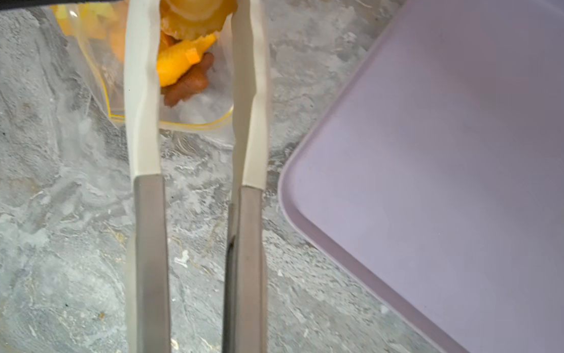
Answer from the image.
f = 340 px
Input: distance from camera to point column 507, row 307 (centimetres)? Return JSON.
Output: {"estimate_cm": 27.5}
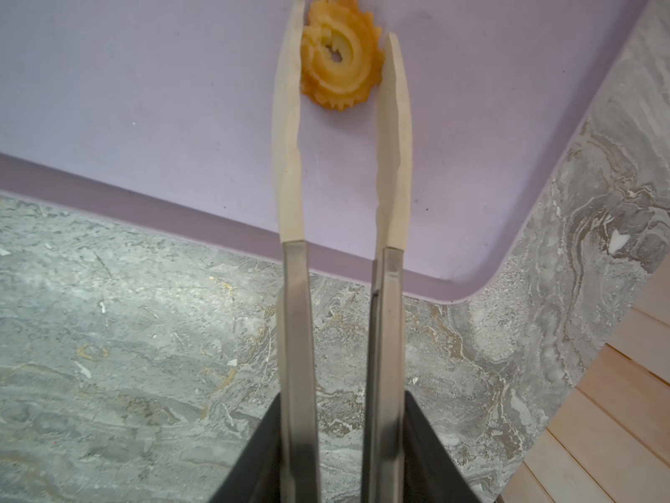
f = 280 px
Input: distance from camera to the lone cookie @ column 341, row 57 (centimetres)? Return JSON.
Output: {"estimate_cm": 12.0}
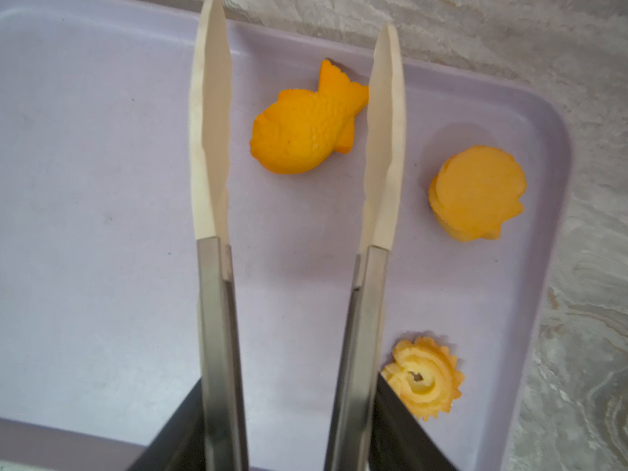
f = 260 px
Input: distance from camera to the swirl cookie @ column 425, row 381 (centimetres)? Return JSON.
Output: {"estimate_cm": 14.6}
